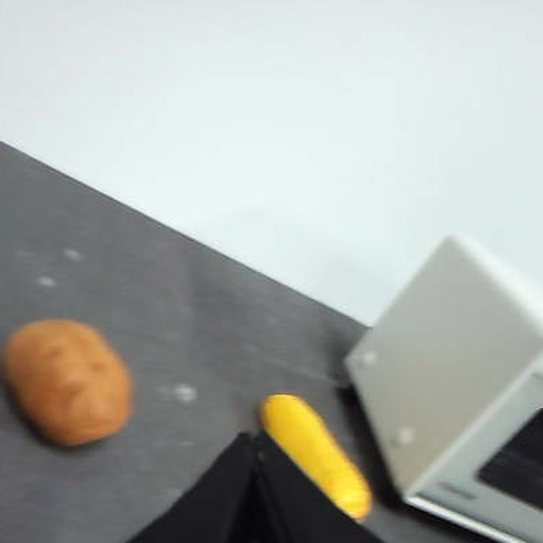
Prompt: How far apart are the jaw tips and the cream-white boxy toaster oven?
A. 9.9 inches
B. 16.3 inches
Response: B. 16.3 inches

Prompt: How far left/right must the TCP travel to sit in line with the potato?
A. 4.2 inches to the left
B. 4.2 inches to the right
Response: A. 4.2 inches to the left

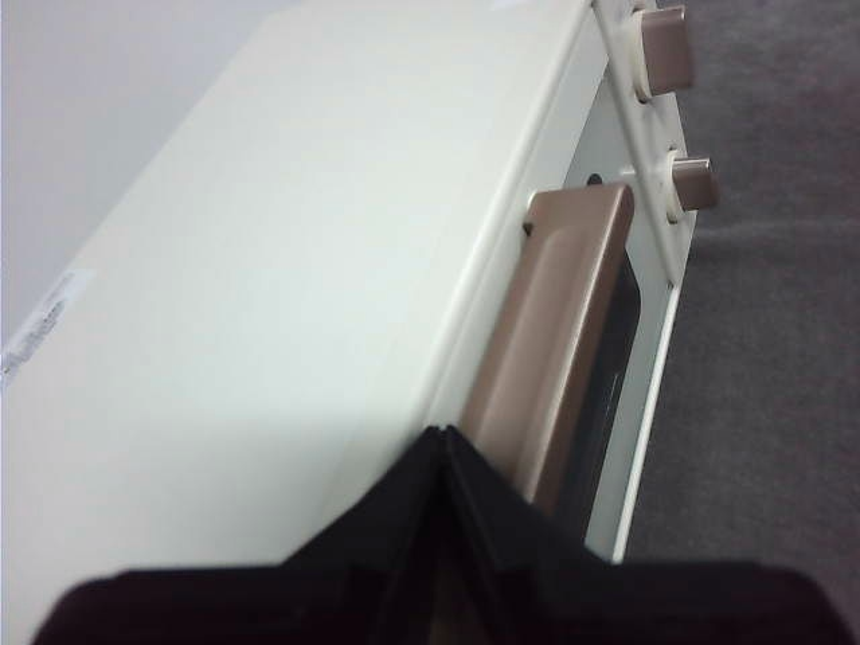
Prompt: How far apart are the jaw tips and the beige bar handle at (520, 415)?
A. 0.9 inches
B. 0.4 inches
Response: A. 0.9 inches

Prompt: How far left/right must the TCP travel to sit in line with the cream-white boxy toaster oven (inches)?
Response: 0.3 inches to the left

